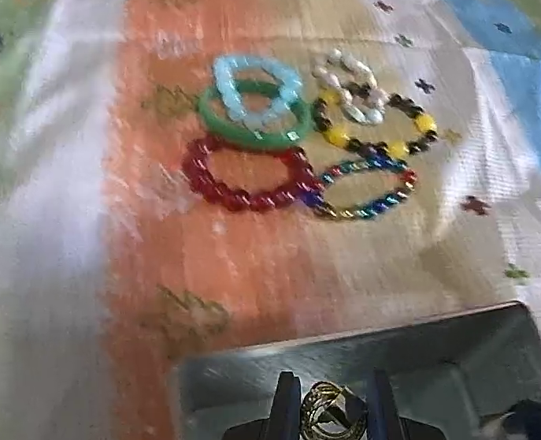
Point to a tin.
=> column 403, row 366
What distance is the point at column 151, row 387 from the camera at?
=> 20.2 cm
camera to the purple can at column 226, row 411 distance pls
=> There isn't a purple can in this view.
